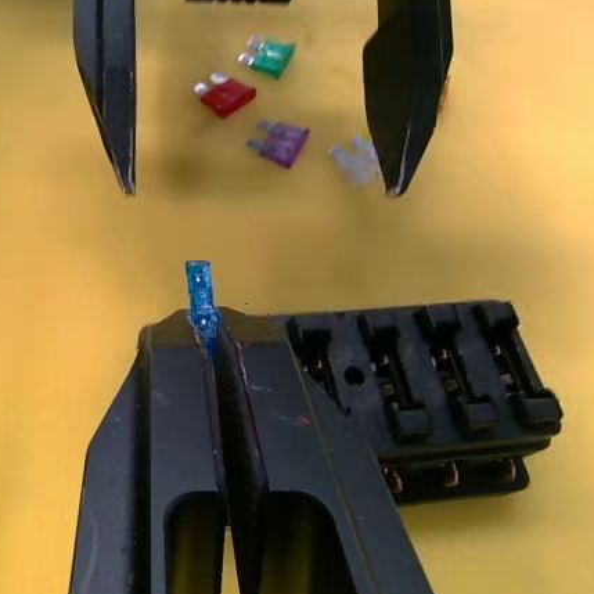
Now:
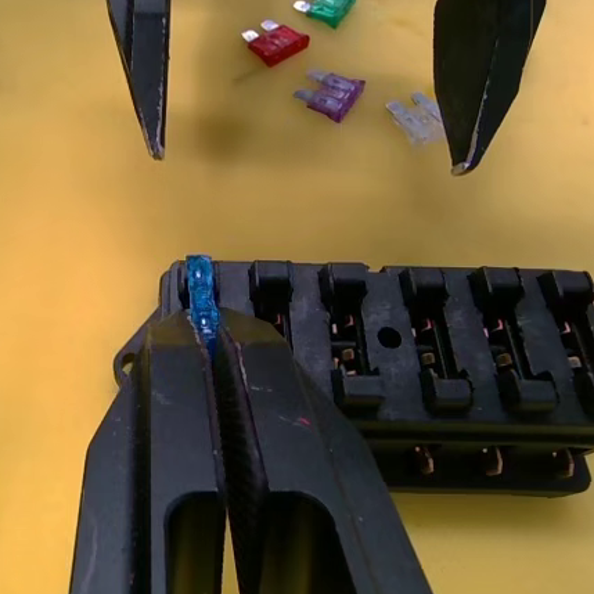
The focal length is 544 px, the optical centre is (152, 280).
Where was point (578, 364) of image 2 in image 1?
[509, 381]
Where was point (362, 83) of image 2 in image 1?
[306, 131]
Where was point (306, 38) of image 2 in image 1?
[253, 90]
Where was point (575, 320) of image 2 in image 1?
[504, 343]
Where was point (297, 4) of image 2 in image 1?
[241, 58]
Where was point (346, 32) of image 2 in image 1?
[288, 82]
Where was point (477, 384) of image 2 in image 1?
[432, 411]
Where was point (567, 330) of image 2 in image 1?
[498, 352]
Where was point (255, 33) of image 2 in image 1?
[206, 87]
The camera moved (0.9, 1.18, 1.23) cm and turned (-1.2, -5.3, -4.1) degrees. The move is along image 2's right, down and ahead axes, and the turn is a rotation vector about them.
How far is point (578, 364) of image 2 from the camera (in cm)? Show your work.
Same point in image 1: (509, 381)
Lens distortion: too large to triangulate
Depth by eye ≈ 10.8 cm
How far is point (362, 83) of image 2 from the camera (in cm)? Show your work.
Same point in image 1: (306, 131)
Lens distortion: small
With the camera's turn undone = (306, 131) rotated by (1.2, 5.3, 4.1) degrees = (374, 127)
Parallax in y = 127 - 83 = 44 px
Pixels from centre = 127 - 280 = -153 px
Depth = (focal length * move down - pixels from centre * move ahead) / parallax = (544 * 1.18 - (-153) * 1.23) / 44 = (641.92 - (-188.19)) / 44 = 830.11 / 44 = 18.9 cm
